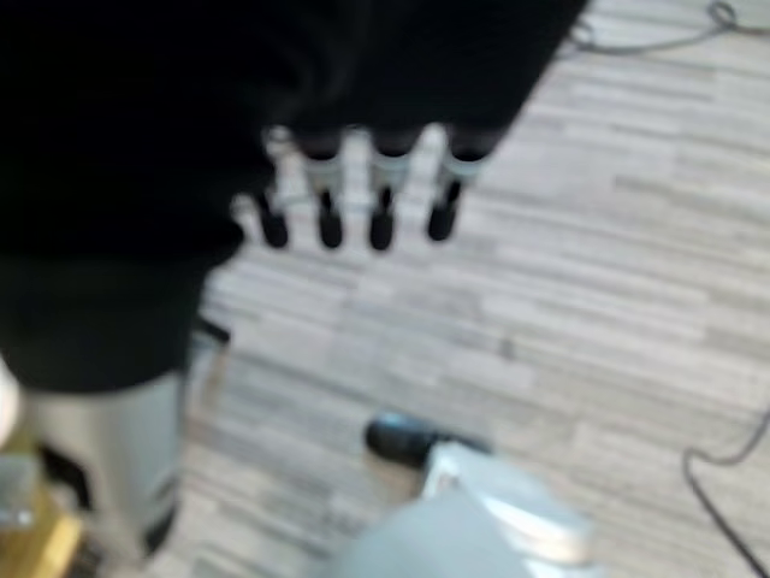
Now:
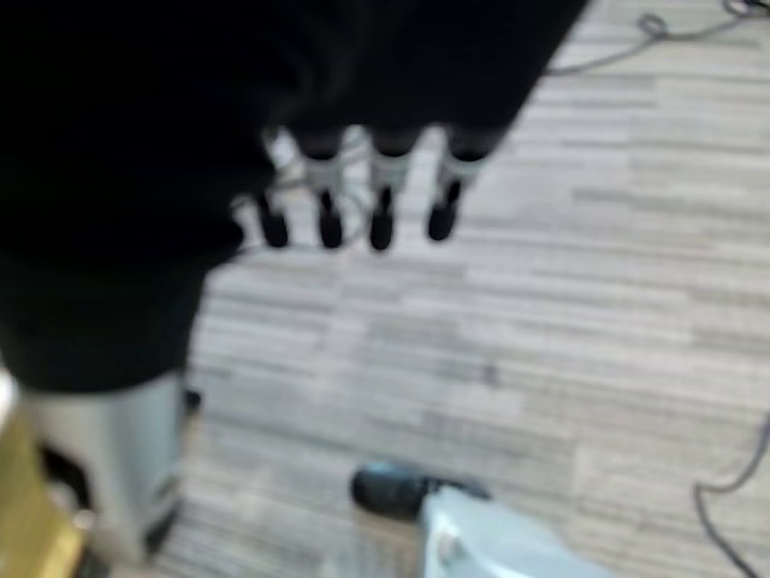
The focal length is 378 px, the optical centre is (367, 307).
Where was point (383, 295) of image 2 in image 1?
[412, 260]
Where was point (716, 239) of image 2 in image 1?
[745, 244]
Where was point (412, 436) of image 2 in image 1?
[425, 395]
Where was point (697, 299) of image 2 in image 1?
[716, 300]
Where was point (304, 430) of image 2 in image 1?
[326, 378]
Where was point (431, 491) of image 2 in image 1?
[439, 443]
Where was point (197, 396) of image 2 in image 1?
[227, 335]
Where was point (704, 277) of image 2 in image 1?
[727, 280]
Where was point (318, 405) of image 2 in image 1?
[340, 356]
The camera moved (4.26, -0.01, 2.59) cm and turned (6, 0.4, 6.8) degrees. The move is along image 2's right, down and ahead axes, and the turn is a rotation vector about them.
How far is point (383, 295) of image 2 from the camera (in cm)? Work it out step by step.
Match in image 1: (412, 260)
Lens distortion: small
Without the rotation = (412, 260) rotated by (-6, -0.4, -6.8) degrees = (405, 295)
Parallax in x = 405 - 383 = 22 px
Pixels from centre = 405 - 367 = 38 px
Depth = (focal length × move right - pixels from centre × move ahead) / parallax = (378 × 4.26 - 38 × 2.59) / 22 = (1610.28 - 98.42) / 22 = 1511.86 / 22 = 68.7 cm
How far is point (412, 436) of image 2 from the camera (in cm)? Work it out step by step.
Match in image 1: (425, 395)
Lens distortion: small
Without the rotation = (425, 395) rotated by (-6, -0.4, -6.8) degrees = (437, 430)
Parallax in x = 437 - 412 = 25 px
Pixels from centre = 437 - 367 = 70 px
Depth = (focal length × move right - pixels from centre × move ahead) / parallax = (378 × 4.26 - 70 × 2.59) / 25 = (1610.28 - 181.3) / 25 = 1428.98 / 25 = 57.2 cm
